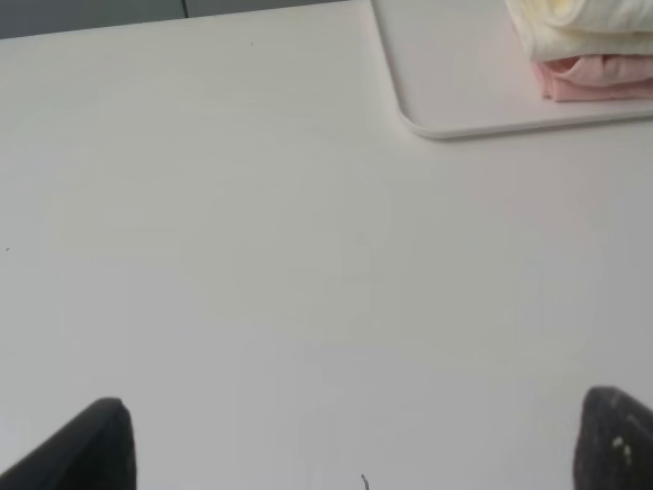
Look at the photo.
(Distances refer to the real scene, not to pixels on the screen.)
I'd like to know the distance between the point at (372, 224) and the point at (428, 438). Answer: ~15.7 cm
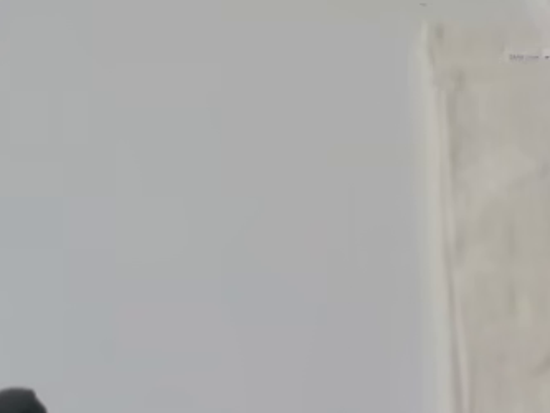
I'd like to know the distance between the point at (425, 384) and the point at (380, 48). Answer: ~18.5 cm
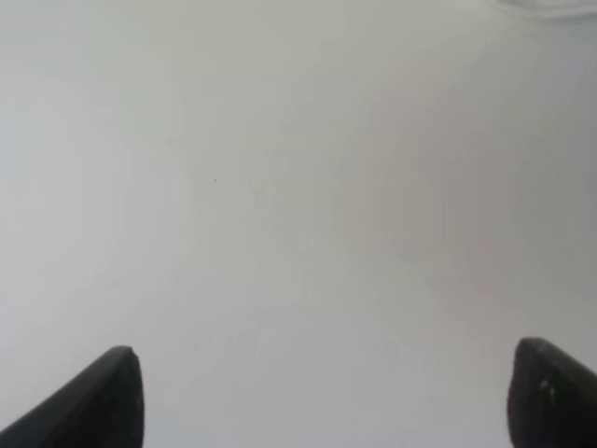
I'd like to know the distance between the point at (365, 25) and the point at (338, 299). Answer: ~10.5 cm
